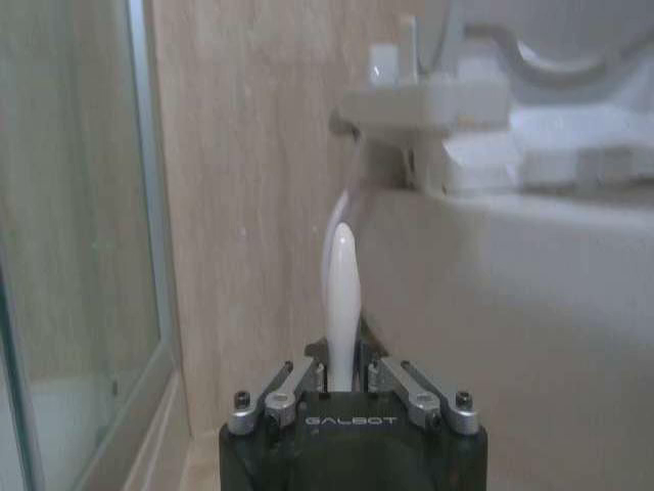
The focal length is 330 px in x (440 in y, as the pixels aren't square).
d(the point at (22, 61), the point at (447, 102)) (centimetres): 48
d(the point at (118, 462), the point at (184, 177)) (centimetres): 39
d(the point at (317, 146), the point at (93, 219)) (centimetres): 42
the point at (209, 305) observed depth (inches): 28
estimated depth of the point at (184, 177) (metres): 0.67
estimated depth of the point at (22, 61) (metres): 0.38
